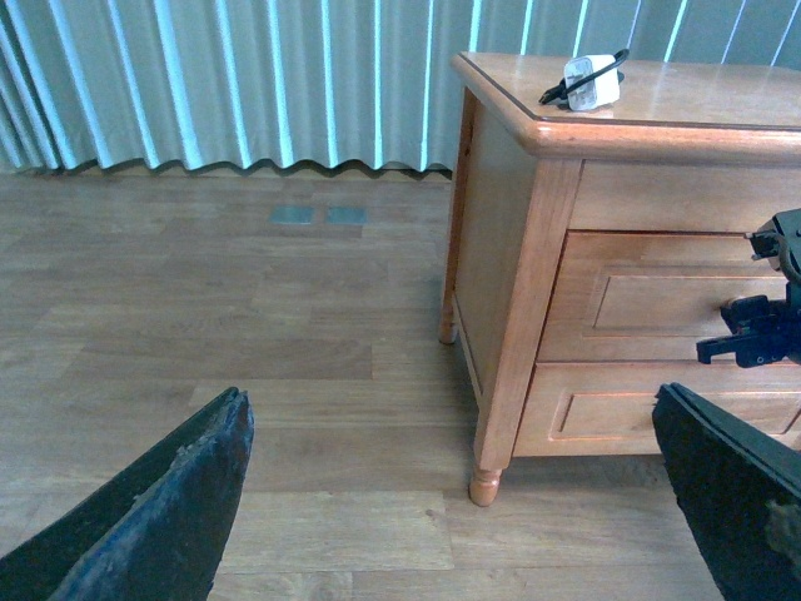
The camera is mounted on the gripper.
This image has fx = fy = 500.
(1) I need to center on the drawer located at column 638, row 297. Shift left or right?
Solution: right
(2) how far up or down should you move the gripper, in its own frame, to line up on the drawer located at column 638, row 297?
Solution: down 0.159 m
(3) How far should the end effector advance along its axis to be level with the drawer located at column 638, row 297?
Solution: 0.332 m
